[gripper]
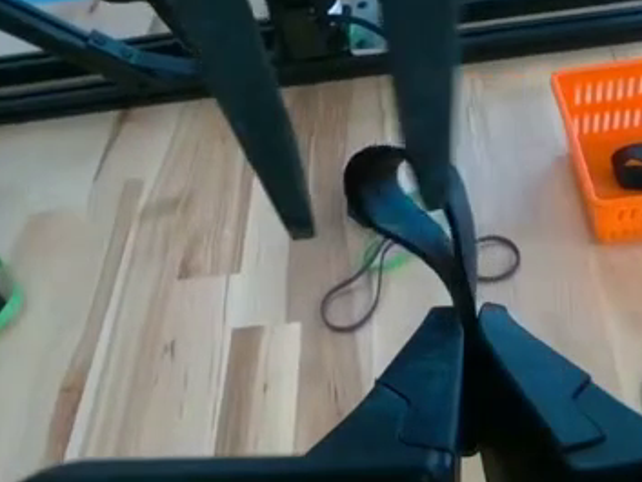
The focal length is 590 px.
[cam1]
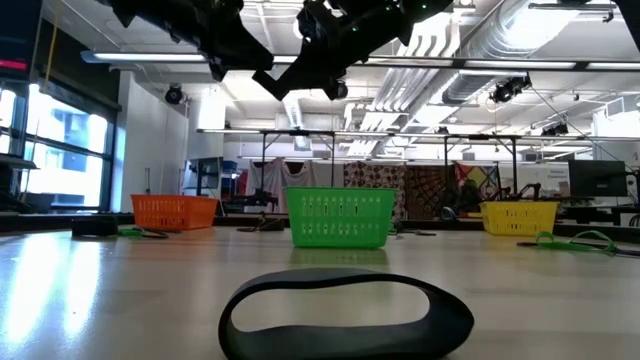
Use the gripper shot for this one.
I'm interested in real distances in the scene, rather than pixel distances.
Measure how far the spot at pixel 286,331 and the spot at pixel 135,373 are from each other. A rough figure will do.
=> The spot at pixel 135,373 lies at a distance from the spot at pixel 286,331 of about 93 mm.
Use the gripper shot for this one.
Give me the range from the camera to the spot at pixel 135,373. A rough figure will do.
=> From the lens, the spot at pixel 135,373 is about 377 mm away.
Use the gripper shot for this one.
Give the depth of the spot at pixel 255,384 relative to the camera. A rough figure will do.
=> The estimated depth of the spot at pixel 255,384 from the camera is 352 mm.
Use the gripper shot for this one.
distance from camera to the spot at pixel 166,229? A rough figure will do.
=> The camera depth at the spot at pixel 166,229 is 439 mm.
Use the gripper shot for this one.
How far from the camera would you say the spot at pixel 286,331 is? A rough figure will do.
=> The spot at pixel 286,331 lies at roughly 367 mm from the camera.
